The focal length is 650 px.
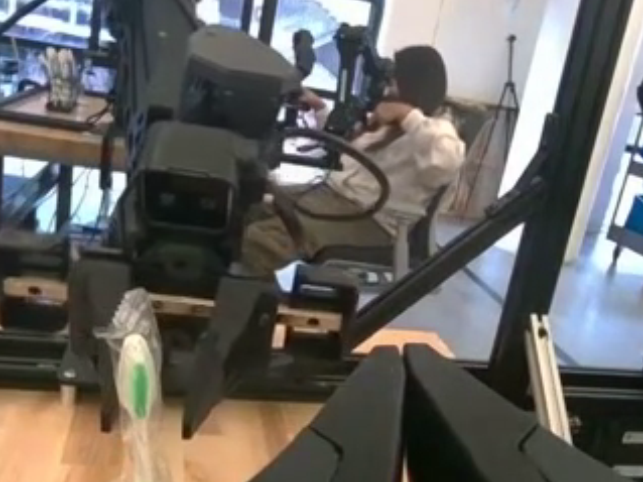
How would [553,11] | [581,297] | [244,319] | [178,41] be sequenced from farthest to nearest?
[553,11]
[581,297]
[178,41]
[244,319]

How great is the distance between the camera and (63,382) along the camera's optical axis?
543mm

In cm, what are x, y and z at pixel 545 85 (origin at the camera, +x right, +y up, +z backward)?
(154.1, 106.5, -444.4)

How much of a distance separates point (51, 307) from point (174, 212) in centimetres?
8.4

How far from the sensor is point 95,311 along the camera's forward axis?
0.310m

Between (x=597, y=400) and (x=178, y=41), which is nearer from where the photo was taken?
(x=178, y=41)

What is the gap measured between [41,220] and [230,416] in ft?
8.342

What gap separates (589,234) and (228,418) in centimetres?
471.4

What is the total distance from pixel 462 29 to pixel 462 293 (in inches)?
75.24

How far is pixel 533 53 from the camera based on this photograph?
4.543 metres

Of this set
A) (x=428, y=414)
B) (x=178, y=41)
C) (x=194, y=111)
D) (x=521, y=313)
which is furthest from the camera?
(x=521, y=313)

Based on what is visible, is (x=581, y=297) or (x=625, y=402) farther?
(x=581, y=297)

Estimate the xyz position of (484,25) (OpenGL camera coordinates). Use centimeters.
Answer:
(113.2, 148.8, -449.5)

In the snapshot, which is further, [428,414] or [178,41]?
[178,41]

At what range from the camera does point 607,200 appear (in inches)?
187.43

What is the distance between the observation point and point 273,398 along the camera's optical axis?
0.608 metres

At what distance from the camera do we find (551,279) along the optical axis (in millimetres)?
627

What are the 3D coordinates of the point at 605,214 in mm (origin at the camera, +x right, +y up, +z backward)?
(2123, 194, -4784)

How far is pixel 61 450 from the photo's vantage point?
48.5 cm

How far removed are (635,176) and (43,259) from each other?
500.0 cm

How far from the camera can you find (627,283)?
14.670 ft

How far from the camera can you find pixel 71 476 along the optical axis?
1.505 feet

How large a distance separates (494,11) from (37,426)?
4.549m
